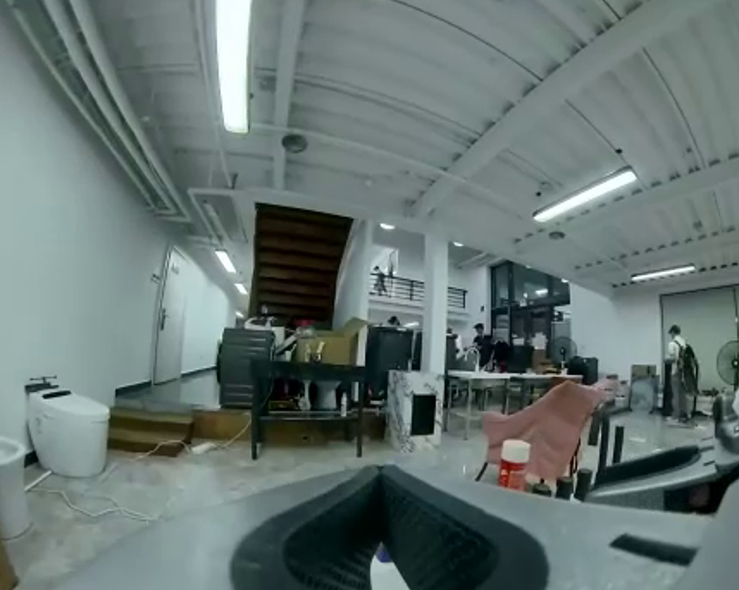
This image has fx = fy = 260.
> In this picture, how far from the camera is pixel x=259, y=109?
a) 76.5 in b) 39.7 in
a)
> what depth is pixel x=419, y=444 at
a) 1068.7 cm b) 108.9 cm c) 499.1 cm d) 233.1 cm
d)
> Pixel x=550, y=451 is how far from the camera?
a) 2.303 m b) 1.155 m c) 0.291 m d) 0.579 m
b)
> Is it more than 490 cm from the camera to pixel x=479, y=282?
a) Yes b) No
a)
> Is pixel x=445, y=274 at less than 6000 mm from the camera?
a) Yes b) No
a)
